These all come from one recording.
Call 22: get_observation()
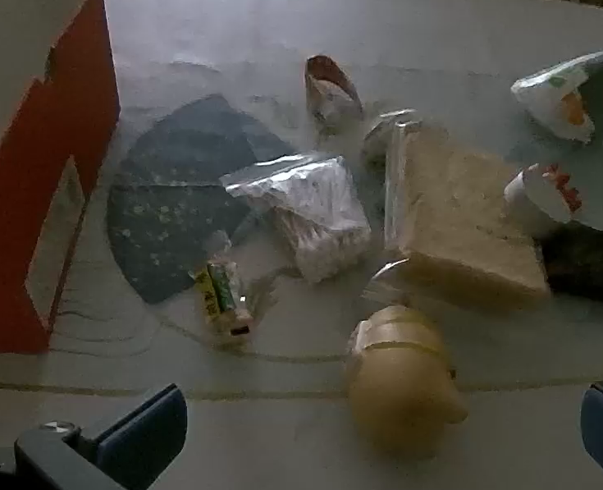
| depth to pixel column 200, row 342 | 311 millimetres |
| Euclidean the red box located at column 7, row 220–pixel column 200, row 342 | 114 millimetres |
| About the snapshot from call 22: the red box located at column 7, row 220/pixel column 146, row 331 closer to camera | the red box located at column 7, row 220 |
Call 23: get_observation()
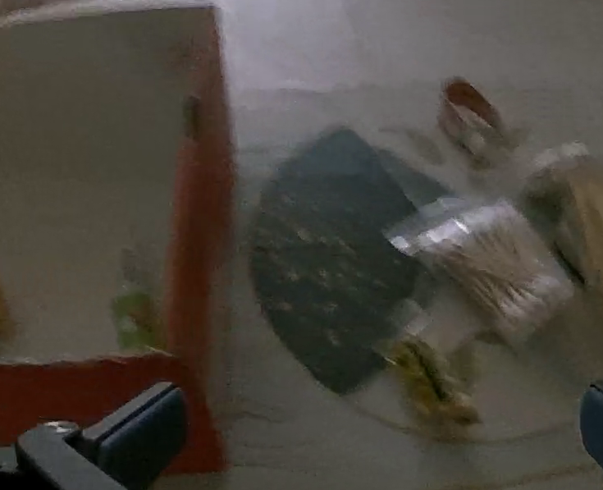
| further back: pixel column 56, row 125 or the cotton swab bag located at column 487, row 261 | pixel column 56, row 125 |
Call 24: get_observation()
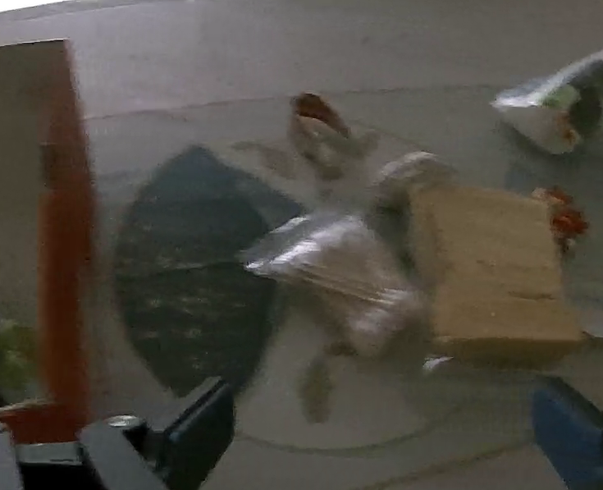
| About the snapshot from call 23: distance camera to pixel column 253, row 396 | 280 millimetres |
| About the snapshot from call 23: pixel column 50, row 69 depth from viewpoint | 335 millimetres |
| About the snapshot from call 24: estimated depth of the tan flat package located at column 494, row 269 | 324 millimetres |
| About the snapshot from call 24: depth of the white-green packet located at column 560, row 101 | 395 millimetres |
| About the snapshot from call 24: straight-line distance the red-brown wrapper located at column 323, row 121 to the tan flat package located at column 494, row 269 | 152 millimetres |
